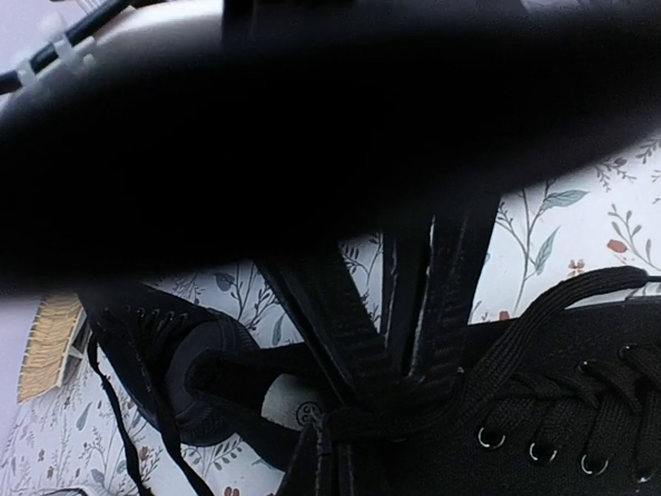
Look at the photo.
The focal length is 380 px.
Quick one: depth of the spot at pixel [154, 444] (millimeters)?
about 226mm
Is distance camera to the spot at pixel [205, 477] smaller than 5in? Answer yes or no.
no
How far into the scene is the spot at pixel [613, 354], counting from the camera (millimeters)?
about 95mm
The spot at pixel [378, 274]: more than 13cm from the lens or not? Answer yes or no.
yes
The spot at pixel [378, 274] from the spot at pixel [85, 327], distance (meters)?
about 0.36m
